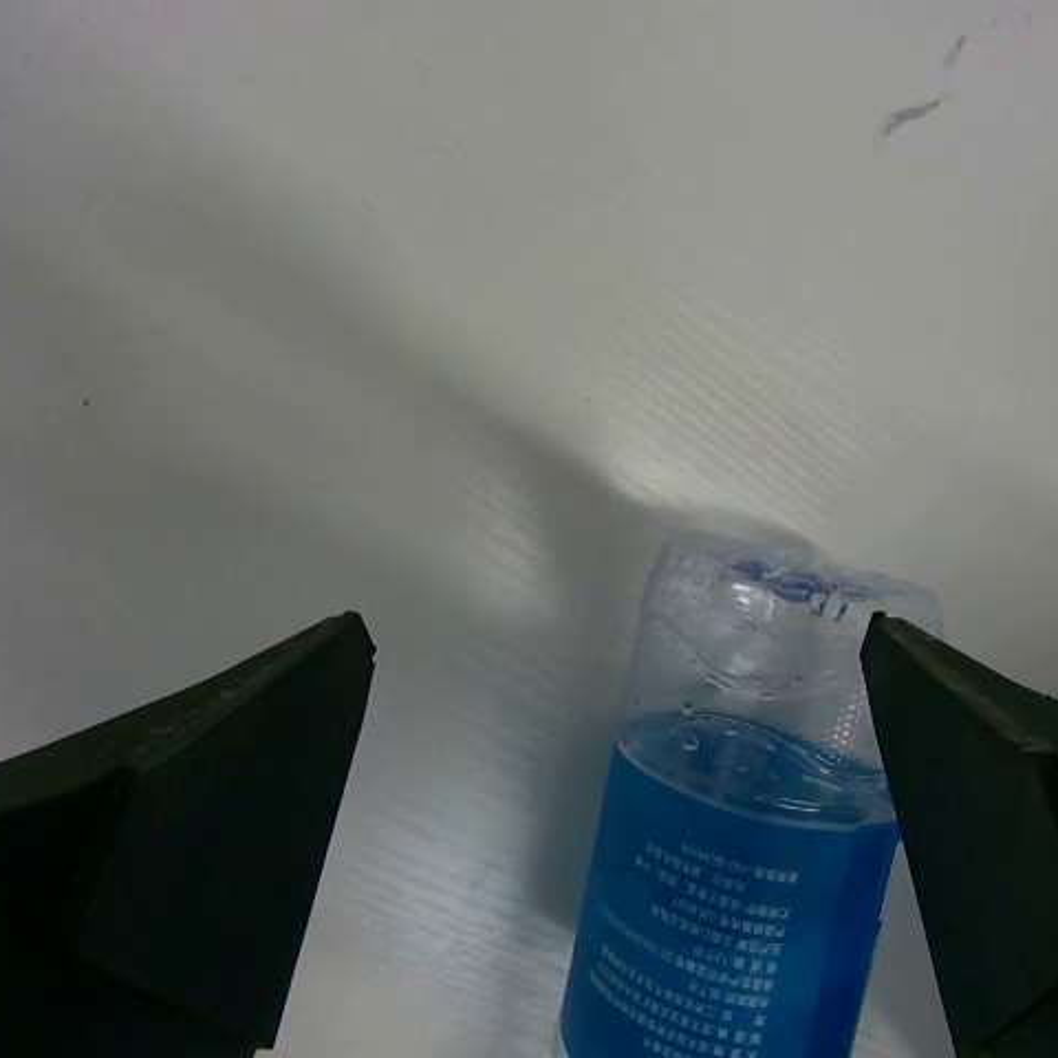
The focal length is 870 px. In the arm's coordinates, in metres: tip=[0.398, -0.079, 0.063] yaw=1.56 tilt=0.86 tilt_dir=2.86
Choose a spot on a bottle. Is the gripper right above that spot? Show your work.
Bottle: at (748, 832)
Going straight down, the gripper lands at: (551, 597)
Error right in the image ≈ 0.029 m
Error up in the image ≈ -0.041 m
Image right, in the arm's axes = (cos(yaw), sin(yaw)) = (cos(1.56), sin(1.56)) = (0.011, 1.000)
Image up, in the arm's axes = (-sin(yaw), cos(yaw)) = (-1.000, 0.011)
Move = error right · image right + error up · image up = 0.029 · (0.011, 1.000) + (-0.041) · (-1.000, 0.011) = (0.041, 0.029) m
Target = tip + move = (0.398, -0.079) + (0.041, 0.029) = (0.439, -0.050) m
Length of the move = √(0.041² + 0.029²) = 0.050 m
Lined up (within 0.02 m)? 0.050 ≥ 0.02, so no
